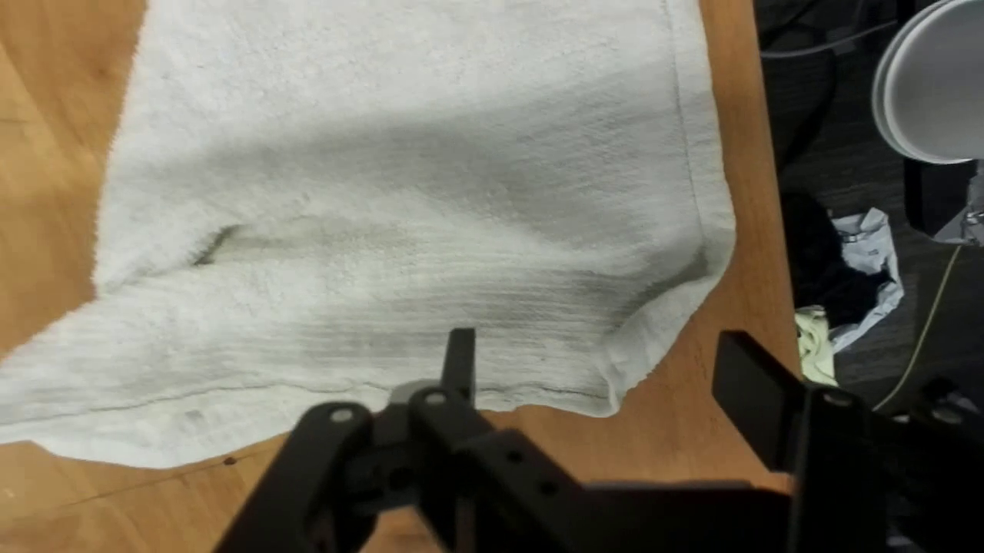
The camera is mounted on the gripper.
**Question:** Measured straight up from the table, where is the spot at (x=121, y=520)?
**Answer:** roughly 0.000 meters

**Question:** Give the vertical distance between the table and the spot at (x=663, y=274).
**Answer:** roughly 0.000 meters

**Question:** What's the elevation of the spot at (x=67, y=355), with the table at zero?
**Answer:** roughly 0.022 meters

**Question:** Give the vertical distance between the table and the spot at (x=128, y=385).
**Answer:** roughly 0.017 meters

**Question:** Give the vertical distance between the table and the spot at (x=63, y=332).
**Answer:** roughly 0.019 meters

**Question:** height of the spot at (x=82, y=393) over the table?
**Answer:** roughly 0.023 meters

